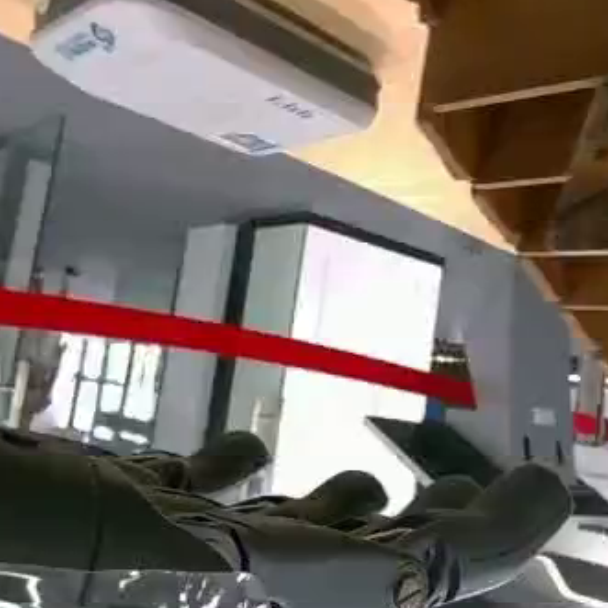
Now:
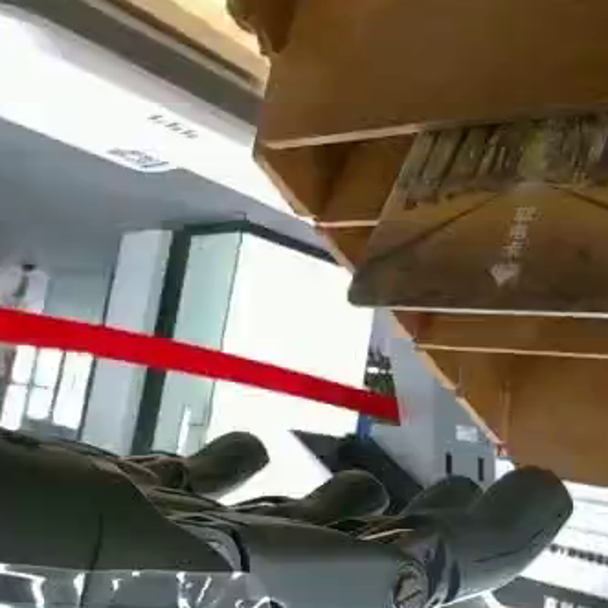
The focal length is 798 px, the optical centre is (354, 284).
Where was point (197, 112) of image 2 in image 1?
[315, 93]
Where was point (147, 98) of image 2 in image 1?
[270, 80]
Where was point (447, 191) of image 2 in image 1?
out of view
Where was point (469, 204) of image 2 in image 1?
out of view
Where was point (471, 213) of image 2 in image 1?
out of view
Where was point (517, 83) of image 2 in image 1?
out of view
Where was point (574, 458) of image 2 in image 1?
out of view
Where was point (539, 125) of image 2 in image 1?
out of view
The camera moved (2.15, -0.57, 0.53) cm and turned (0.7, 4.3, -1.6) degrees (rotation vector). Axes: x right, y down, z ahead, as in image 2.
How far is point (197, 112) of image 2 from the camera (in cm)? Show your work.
Match in image 1: (315, 93)
Lens distortion: small
Corrected for the turn = (315, 93) rotated by (-0.7, -4.3, 1.6) degrees = (260, 100)
Parallax in x = 260 - 197 = 63 px
Pixels from centre = 260 - 354 = -94 px
Depth = (focal length · move right - pixels from centre · move ahead) / parallax = (798 · 2.15 - (-94) · 0.53) / 63 = (1715.7 - (-49.82)) / 63 = 1765.52 / 63 = 28.0 cm
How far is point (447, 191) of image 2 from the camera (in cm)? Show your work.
Match in image 1: out of view, so can't triangulate
Depth by eye ≈ 12.1 cm
